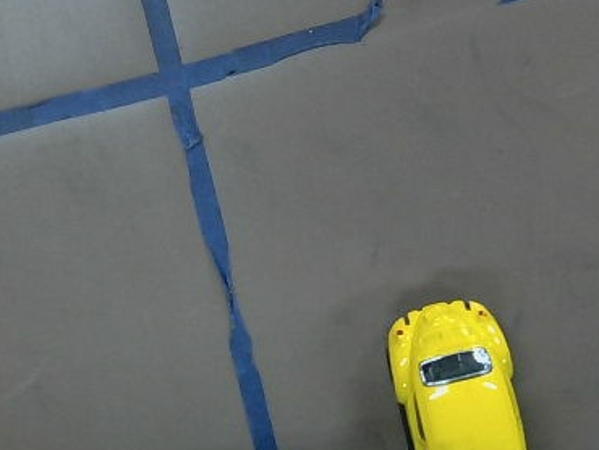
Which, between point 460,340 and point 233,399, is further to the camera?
point 233,399

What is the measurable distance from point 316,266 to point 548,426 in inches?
4.67

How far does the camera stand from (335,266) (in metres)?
0.314

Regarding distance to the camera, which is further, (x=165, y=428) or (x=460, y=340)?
(x=165, y=428)

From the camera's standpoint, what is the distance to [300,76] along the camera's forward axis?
0.311 meters

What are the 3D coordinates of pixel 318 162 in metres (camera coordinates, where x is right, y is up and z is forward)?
(0.008, 0.026, 0.312)

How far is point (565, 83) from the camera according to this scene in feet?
0.998

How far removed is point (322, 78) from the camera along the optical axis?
1.018 ft

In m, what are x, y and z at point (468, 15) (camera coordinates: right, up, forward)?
(0.067, 0.083, 0.306)

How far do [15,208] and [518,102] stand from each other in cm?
21.4

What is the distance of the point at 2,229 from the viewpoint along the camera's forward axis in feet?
1.053

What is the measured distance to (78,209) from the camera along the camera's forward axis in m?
0.319

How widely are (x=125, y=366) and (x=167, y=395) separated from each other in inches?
0.87

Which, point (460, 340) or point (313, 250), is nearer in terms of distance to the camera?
point (460, 340)

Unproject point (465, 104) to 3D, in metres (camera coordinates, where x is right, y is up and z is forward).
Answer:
(0.067, 0.048, 0.307)

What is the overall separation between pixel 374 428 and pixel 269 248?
89 mm

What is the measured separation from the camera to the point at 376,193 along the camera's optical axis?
0.311 metres

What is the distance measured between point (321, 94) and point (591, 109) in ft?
0.354

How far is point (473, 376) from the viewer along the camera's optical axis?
280mm

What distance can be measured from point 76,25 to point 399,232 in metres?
0.159

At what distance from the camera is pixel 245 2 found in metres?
0.311
